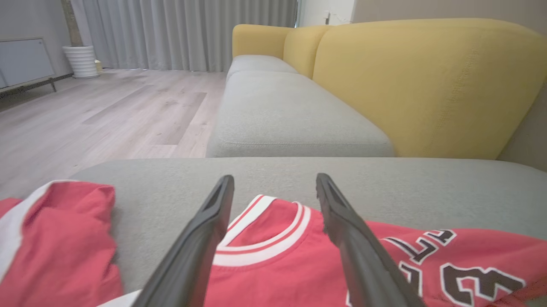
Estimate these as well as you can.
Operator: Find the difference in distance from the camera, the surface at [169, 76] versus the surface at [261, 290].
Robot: 2754 millimeters.
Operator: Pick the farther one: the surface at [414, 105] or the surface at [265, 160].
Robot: The surface at [414, 105].
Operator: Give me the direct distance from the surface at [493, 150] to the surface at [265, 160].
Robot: 702 millimeters.
